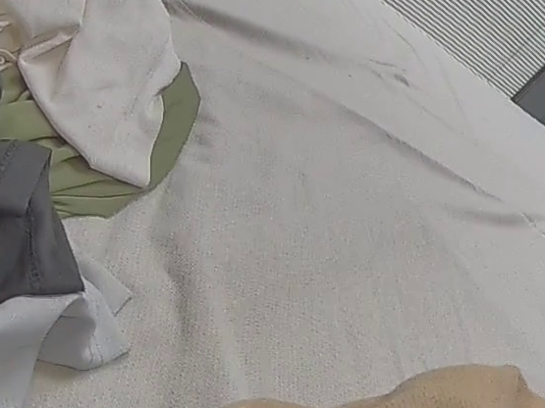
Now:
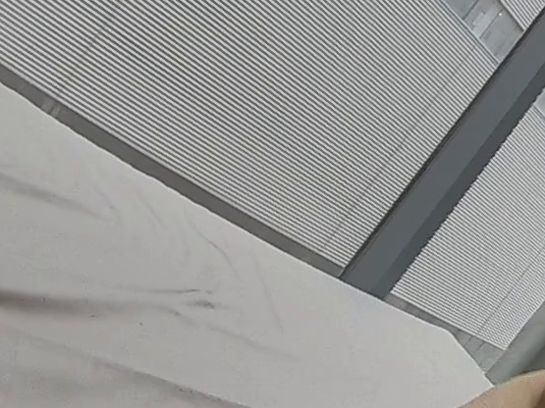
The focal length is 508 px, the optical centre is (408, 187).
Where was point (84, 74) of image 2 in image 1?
out of view
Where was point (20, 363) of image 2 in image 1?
[243, 77]
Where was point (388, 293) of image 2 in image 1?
out of view
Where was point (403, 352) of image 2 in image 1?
out of view
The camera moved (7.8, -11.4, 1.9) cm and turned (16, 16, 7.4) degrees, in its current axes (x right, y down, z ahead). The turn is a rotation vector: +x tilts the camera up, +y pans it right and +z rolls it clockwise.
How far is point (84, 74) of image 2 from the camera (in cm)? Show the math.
Match in image 1: out of view, so can't triangulate
Depth ≈ 102.4 cm
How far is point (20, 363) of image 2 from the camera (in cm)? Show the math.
Match in image 1: (243, 77)
Lens distortion: too large to triangulate
Depth ≈ 37.8 cm
